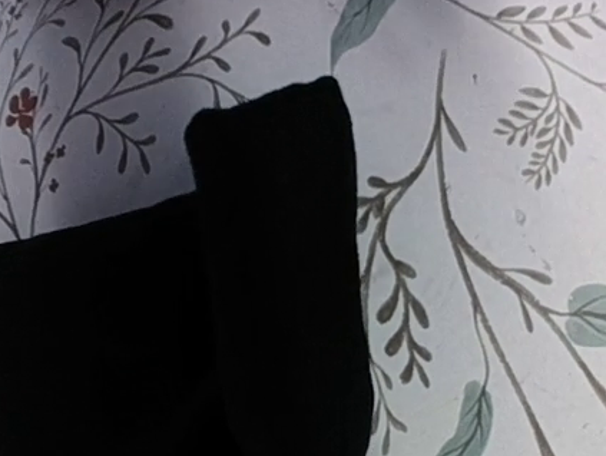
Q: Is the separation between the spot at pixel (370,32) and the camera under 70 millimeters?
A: nope
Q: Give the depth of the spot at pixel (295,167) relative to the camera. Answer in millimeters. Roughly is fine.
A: 91 millimeters
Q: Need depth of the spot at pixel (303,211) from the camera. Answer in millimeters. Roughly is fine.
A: 90 millimeters
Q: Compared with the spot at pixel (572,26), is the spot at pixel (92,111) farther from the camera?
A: yep
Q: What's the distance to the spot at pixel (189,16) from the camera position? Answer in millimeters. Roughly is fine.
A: 132 millimeters
